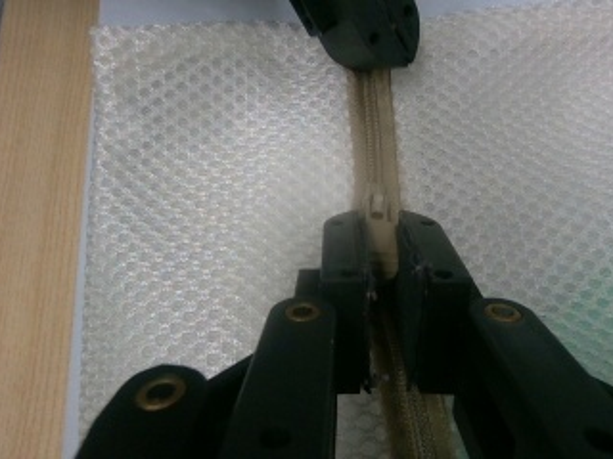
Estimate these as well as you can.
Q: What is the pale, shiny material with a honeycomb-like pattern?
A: It is a whitish mesh fabric.
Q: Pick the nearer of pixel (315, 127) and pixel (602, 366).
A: pixel (602, 366)
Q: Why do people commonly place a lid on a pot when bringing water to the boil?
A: A lid traps heat and steam, so the water boils sooner.
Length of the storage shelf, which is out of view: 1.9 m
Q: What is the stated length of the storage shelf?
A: The stated length of the storage shelf is 1.9 m.
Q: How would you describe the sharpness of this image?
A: The image is somewhat soft and grainy, with fine details slightly blurred.
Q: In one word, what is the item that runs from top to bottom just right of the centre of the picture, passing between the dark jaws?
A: Zipper
